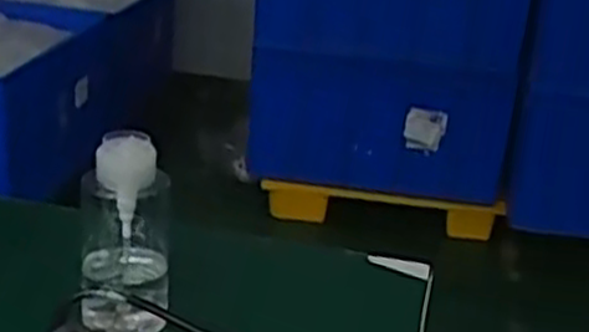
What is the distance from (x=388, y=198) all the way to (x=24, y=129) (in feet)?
3.05

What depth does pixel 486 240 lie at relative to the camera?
235.6 centimetres

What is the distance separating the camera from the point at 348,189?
227.7 cm

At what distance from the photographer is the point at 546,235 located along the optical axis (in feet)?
7.76

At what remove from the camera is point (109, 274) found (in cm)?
64.7

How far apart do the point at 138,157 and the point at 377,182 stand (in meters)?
1.69

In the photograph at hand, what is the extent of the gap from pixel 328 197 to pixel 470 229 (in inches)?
15.09

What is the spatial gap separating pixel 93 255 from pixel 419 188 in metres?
1.73

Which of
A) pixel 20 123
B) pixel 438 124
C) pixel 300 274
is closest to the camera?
pixel 300 274

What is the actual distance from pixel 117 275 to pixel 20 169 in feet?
4.14

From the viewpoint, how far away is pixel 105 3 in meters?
2.66

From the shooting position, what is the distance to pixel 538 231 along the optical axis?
2375 mm

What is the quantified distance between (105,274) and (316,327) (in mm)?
260

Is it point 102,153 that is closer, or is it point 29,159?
point 102,153

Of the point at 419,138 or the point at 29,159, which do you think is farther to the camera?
the point at 419,138

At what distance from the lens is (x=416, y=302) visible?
0.77 m

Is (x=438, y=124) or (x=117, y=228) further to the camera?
(x=438, y=124)

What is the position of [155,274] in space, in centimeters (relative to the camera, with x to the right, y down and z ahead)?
(-10.0, 7.8, 65.3)

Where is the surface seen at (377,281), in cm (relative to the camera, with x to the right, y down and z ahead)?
(7.1, 9.9, 77.7)

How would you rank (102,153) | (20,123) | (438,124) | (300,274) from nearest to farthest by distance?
(102,153) → (300,274) → (20,123) → (438,124)

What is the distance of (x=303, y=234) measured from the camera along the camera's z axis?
2368 millimetres

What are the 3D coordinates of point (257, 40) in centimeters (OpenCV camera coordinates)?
(-8.6, -29.5, 214.9)

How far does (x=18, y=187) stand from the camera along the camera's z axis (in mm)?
1855
